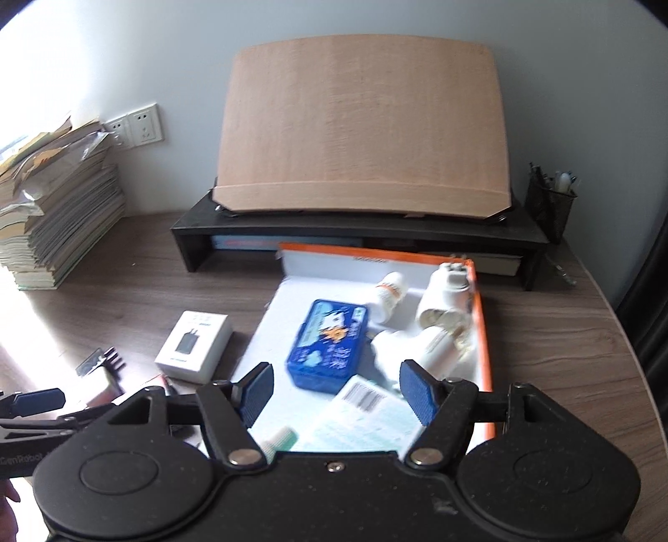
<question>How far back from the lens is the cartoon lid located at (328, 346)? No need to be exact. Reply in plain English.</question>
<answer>Around 11 inches.</answer>
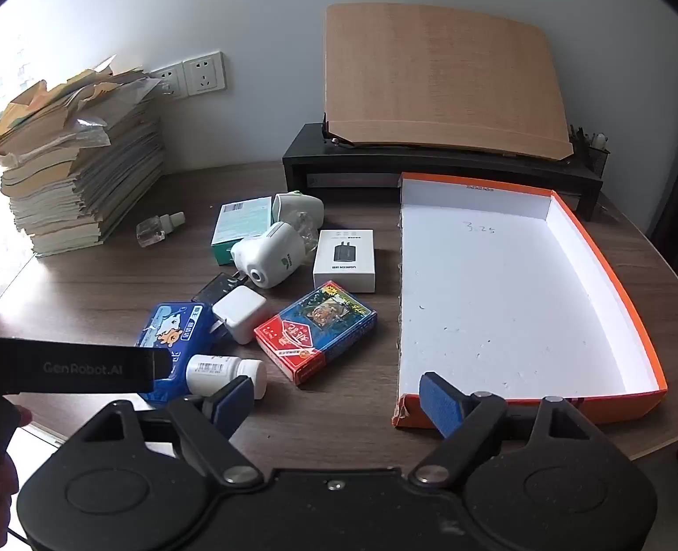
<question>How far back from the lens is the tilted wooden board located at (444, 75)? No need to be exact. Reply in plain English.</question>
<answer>Around 16 inches.</answer>
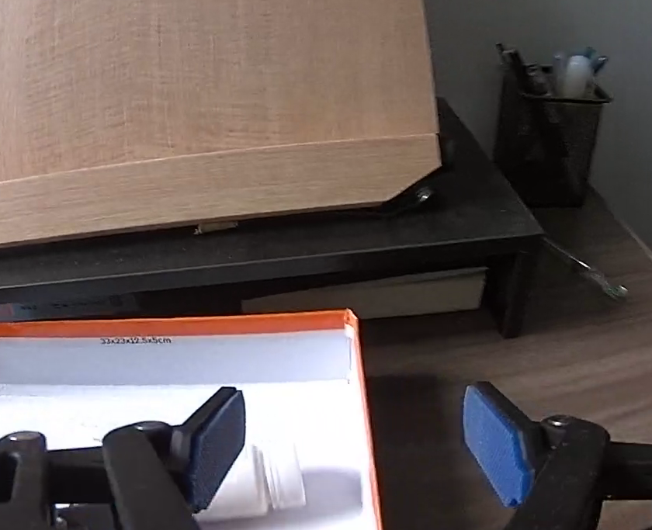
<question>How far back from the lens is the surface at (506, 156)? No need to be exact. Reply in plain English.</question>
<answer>Around 18 inches.</answer>
